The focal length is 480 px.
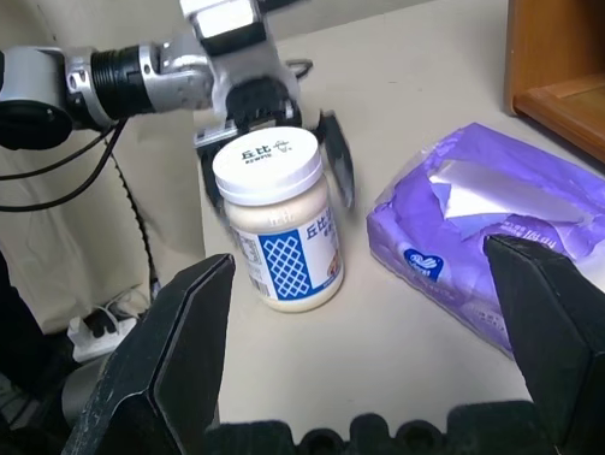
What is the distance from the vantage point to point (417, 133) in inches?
16.20

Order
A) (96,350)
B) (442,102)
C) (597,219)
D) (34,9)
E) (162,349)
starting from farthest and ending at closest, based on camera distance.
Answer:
(96,350) > (34,9) > (442,102) > (597,219) > (162,349)

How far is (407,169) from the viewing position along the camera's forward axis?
0.954 feet

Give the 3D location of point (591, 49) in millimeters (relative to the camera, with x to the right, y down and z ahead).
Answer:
(233, -143, 380)

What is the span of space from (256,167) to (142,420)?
0.18 meters

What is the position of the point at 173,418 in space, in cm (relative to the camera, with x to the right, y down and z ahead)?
(-1.9, 2.8, 6.9)

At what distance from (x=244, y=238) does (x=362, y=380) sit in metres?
0.09

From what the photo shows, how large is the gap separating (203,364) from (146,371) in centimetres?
1.7

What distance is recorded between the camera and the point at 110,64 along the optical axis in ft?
1.18

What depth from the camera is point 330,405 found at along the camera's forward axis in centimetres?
20.5

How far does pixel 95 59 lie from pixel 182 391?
35.7 cm

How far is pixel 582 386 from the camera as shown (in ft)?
0.23

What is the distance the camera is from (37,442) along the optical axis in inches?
14.88

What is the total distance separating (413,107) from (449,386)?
0.32 meters

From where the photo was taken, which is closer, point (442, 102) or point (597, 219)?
point (597, 219)

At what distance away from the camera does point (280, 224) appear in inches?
9.20

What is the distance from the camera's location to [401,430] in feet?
0.20

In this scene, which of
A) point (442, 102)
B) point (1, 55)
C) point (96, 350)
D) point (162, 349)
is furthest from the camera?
point (96, 350)

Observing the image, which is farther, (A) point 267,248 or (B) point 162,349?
(A) point 267,248

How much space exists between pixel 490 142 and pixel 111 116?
0.29 m

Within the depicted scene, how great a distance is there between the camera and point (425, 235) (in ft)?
0.81

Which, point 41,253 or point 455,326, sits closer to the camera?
point 455,326

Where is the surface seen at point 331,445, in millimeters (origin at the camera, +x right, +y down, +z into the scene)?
(4, 28, 60)
